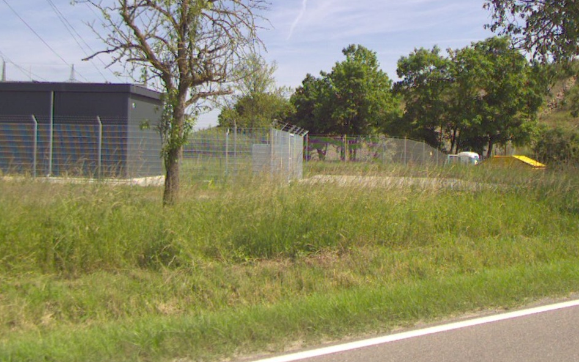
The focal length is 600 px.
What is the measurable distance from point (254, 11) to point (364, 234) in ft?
11.2

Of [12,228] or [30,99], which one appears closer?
[12,228]

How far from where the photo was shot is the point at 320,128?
67988mm

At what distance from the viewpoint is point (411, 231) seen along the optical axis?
28.6 ft

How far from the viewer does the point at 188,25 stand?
23.4 feet

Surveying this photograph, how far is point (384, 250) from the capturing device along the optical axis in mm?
8259

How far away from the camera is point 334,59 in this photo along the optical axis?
6923cm

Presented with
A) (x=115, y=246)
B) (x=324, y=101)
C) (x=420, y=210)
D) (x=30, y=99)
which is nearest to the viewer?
(x=115, y=246)

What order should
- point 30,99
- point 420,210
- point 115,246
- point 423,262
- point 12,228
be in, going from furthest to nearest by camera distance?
point 30,99, point 420,210, point 423,262, point 115,246, point 12,228

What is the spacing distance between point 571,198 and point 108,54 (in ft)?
27.1

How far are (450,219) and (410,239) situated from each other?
3.67 ft

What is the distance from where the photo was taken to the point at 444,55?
52186 mm

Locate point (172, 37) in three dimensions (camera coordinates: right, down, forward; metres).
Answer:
(-1.67, -1.97, 8.46)

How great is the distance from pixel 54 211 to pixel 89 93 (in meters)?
18.7

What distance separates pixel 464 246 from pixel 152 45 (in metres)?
5.13

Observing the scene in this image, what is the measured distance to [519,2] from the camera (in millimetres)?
13310

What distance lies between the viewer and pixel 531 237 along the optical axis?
9761mm

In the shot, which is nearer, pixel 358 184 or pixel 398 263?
pixel 398 263

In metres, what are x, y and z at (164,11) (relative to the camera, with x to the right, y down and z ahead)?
(-1.77, -2.29, 8.33)

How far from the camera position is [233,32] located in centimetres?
867

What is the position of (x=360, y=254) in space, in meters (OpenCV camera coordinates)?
(0.94, 0.93, 8.04)

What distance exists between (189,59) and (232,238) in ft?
7.79

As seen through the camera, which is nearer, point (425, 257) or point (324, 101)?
point (425, 257)
